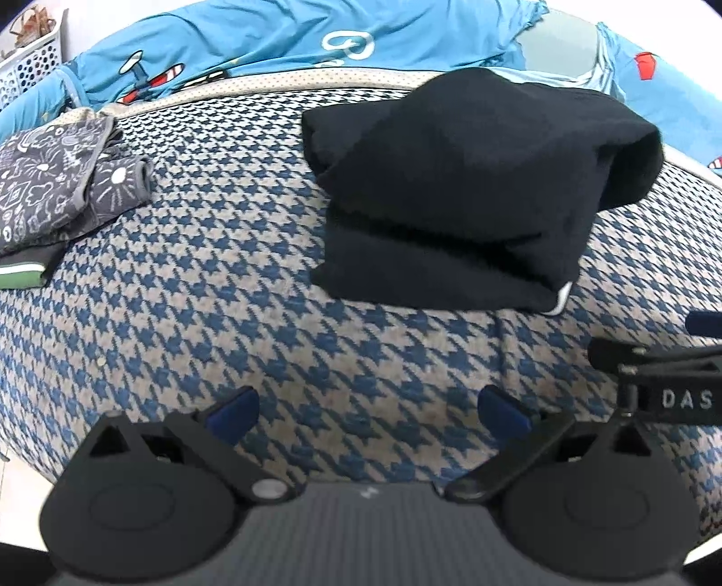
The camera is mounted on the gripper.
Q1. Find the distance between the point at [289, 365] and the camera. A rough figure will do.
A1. Depth: 178 millimetres.

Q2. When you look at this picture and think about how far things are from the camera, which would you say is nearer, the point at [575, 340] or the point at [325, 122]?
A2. The point at [325, 122] is closest.

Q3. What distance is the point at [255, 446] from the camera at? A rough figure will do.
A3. Depth: 153 millimetres.

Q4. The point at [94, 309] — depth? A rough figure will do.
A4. The point at [94, 309] sits about 194 millimetres away.

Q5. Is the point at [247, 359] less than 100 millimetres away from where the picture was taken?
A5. no

